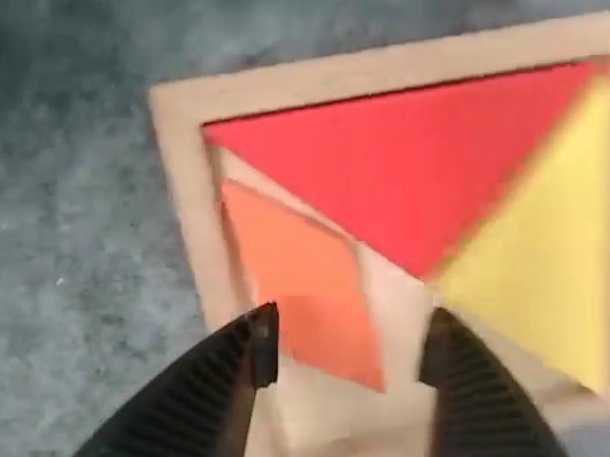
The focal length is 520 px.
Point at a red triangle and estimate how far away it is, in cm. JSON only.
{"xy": [406, 170], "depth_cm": 12.7}
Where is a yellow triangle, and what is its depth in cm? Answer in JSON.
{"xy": [532, 275], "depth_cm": 14.2}
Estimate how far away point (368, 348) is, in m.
0.149
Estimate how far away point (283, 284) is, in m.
0.137
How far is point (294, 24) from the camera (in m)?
0.120
